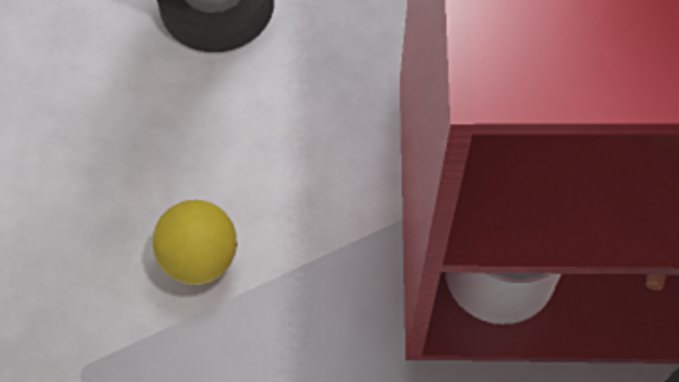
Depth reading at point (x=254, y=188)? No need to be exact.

41 in.

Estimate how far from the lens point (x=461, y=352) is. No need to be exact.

38 in.

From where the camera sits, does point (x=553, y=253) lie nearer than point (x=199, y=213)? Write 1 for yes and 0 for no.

1

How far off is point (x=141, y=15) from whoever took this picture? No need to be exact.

44 in.

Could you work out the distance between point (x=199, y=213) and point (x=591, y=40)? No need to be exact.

16 in.

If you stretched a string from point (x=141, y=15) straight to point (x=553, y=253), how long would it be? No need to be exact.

19 in.

